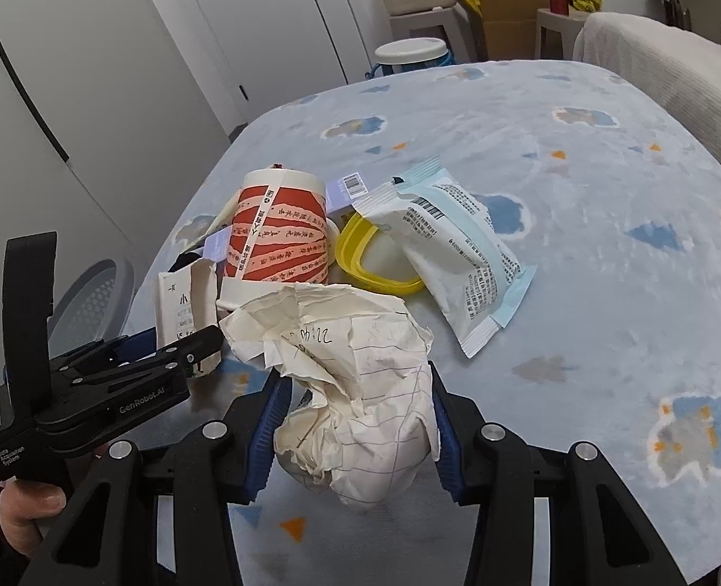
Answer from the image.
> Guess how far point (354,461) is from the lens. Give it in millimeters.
It's 83 mm away.
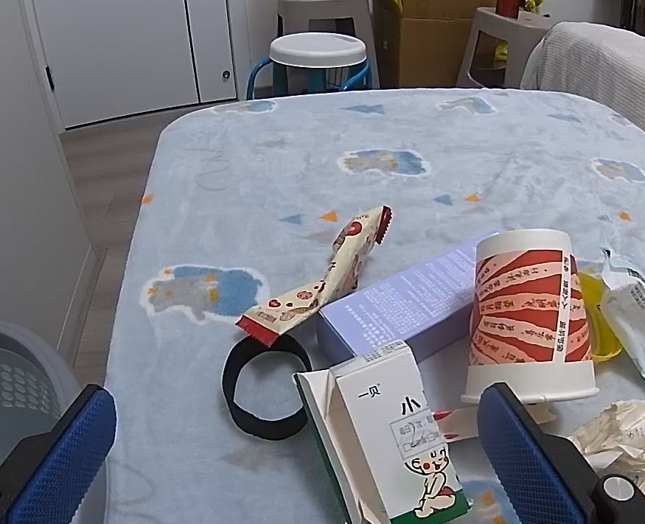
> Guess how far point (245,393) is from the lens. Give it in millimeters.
It's 244 mm away.
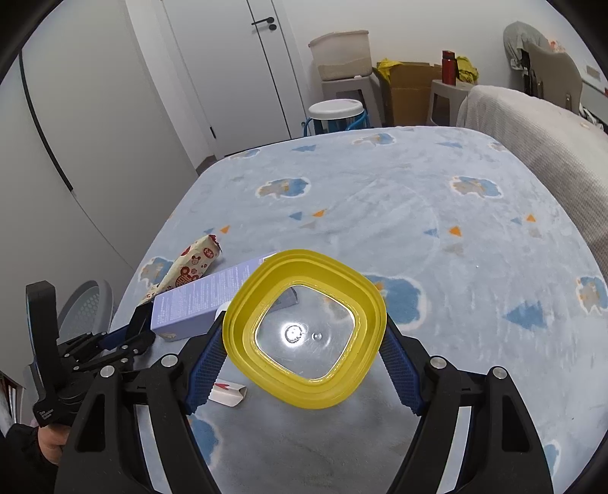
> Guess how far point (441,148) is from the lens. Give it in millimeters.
It's 342 mm away.
